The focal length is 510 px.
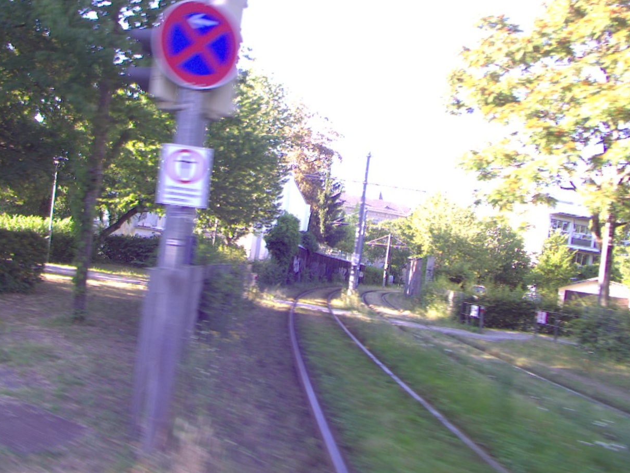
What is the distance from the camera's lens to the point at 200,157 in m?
3.54

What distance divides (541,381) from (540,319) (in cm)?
954

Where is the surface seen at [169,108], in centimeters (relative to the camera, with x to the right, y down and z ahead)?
(-104, -87, 364)

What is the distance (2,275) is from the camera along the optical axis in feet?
34.1

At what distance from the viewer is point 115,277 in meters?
19.7

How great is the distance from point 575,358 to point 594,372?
1.65 m

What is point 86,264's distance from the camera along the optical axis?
25.7 ft

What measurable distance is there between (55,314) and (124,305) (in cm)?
320

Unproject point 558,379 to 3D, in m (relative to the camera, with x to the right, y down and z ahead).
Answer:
(4.67, 2.64, 9.93)

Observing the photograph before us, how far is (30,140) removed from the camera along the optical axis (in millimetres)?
9018

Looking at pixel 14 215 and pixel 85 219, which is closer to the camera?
pixel 85 219

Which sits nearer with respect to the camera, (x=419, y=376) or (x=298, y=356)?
(x=419, y=376)

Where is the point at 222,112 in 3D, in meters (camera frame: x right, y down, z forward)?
(-0.68, -0.88, 3.80)

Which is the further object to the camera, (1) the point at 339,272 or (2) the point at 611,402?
(1) the point at 339,272

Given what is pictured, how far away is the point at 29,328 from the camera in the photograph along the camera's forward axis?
6.80 metres

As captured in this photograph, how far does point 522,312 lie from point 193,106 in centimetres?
2039

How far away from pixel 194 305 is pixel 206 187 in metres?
3.79

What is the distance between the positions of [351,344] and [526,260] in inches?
1631

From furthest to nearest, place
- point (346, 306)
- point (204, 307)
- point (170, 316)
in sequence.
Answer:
point (346, 306) → point (204, 307) → point (170, 316)

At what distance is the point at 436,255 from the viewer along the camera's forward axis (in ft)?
116

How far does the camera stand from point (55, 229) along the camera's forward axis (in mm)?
24695

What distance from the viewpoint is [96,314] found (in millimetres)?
9146

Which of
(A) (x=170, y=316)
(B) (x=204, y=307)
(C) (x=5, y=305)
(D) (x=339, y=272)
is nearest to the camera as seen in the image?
(A) (x=170, y=316)
